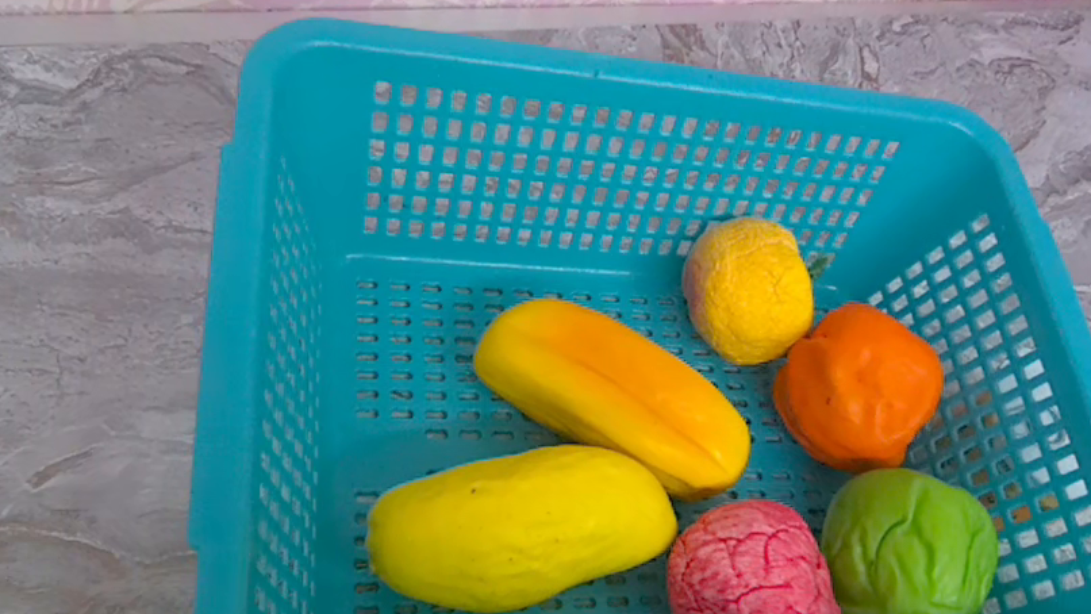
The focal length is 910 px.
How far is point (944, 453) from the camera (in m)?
0.437
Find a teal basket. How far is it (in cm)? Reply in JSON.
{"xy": [442, 173], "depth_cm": 41.3}
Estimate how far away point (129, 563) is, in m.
0.354
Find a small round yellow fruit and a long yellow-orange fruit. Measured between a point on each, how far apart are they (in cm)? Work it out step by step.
Small round yellow fruit: at (749, 287), depth ~ 41.4 cm
Long yellow-orange fruit: at (568, 365), depth ~ 39.0 cm
Offset across the image ~ 8.9 cm
Depth offset = 41.4 - 39.0 = 2.4 cm
Total distance = sqrt(offset across the image**2 + depth offset**2) = sqrt(8.9**2 + 2.4**2) = 9.2 cm
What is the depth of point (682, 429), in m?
0.390
